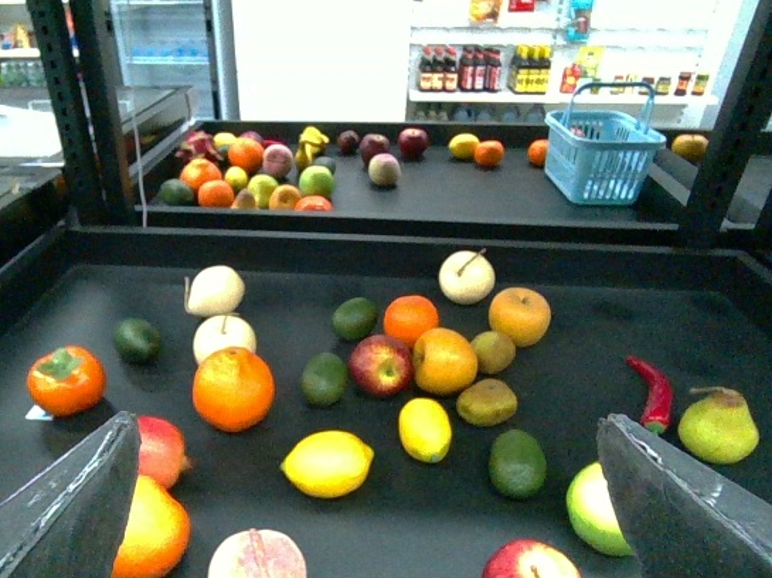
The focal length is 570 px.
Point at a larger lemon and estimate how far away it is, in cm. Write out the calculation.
Position in the image: (329, 463)
Endpoints: (304, 493), (354, 435)
Size in the image = √((354 - 304)² + (493 - 435)²) = 77 px
Actual size ≈ 8.2 cm
Depth = focal length · actual size / size in the image = 570 · 8.2 / 77 = 60.7 cm
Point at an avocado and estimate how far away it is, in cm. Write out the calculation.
Position in the image: (517, 461)
Endpoints: (517, 429), (517, 499)
Size in the image = 499 - 429 = 70 px
Actual size ≈ 7.7 cm
Depth = focal length · actual size / size in the image = 570 · 7.7 / 70 = 62.7 cm
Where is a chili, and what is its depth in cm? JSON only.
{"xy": [659, 395], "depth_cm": 75.5}
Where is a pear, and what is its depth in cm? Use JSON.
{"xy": [718, 424], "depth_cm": 65.1}
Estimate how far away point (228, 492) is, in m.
0.629
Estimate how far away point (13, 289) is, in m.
0.945
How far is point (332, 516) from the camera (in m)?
0.601
